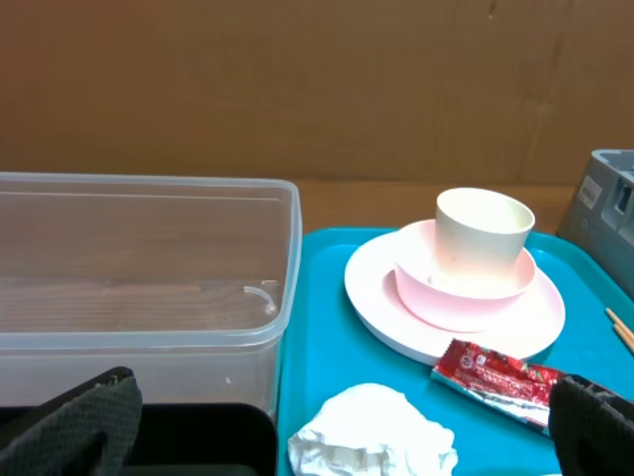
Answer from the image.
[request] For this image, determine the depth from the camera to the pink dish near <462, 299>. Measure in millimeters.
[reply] 310 millimeters
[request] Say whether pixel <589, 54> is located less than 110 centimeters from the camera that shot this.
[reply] Yes
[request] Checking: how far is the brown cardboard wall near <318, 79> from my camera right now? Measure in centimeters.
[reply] 55.6 centimeters
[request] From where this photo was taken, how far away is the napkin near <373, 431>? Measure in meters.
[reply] 0.217 meters
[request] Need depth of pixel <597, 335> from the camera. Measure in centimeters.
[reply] 34.1 centimeters
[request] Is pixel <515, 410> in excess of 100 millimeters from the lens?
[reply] Yes
